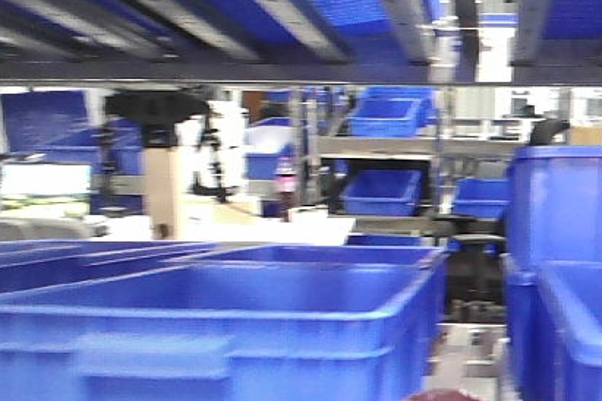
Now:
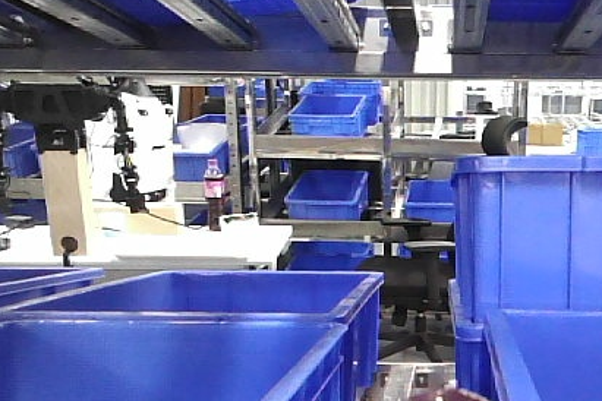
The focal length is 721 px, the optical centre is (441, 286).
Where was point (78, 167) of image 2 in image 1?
[172, 163]
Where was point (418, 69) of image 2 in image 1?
[479, 79]
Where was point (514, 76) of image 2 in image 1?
[561, 83]
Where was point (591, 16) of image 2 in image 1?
out of view
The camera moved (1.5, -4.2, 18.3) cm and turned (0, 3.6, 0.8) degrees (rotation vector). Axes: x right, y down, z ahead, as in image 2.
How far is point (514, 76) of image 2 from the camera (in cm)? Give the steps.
Match in image 1: (561, 83)
Lens distortion: small
With the camera's turn undone = (561, 83) rotated by (0, -3.6, -0.8) degrees = (512, 83)
Parallax in y = 83 - 76 = 7 px, too small to triangulate
Estimated depth ≈ 97.6 cm
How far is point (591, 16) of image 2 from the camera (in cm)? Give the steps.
Match in image 1: out of view, so can't triangulate
Estimated depth ≈ 81.0 cm
